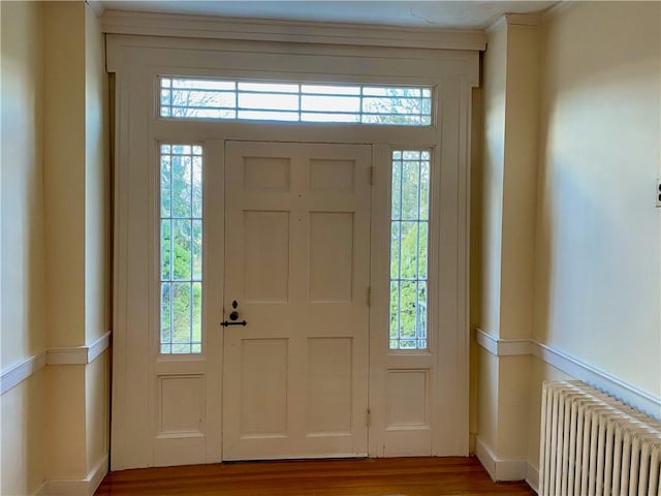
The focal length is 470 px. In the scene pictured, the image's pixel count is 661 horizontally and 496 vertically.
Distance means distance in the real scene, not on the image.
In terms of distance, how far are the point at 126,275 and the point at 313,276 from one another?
1.06 meters

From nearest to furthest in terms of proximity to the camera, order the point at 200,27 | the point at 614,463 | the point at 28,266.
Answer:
the point at 614,463 < the point at 28,266 < the point at 200,27

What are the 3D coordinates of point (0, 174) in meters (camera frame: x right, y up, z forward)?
(-1.36, 0.30, 1.92)

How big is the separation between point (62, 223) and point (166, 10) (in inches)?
49.2

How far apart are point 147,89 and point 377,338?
1.96m

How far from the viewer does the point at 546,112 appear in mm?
2492

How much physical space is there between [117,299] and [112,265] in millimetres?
198

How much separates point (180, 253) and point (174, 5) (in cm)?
133

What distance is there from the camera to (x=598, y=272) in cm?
207

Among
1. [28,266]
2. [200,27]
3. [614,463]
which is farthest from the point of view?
[200,27]

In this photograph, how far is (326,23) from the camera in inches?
103

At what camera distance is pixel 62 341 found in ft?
7.68

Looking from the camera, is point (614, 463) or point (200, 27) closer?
point (614, 463)

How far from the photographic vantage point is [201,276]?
2729mm

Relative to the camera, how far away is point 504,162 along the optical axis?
257 cm

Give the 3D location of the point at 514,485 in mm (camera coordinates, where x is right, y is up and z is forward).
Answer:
(1032, -1327, 2613)

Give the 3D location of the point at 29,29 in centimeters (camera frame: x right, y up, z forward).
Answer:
(-138, 100, 215)

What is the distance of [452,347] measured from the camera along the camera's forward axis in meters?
2.86

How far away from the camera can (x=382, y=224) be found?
279cm

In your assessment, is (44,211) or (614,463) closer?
(614,463)

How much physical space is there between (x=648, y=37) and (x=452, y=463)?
2.40 m

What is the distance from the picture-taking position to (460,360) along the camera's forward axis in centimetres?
287
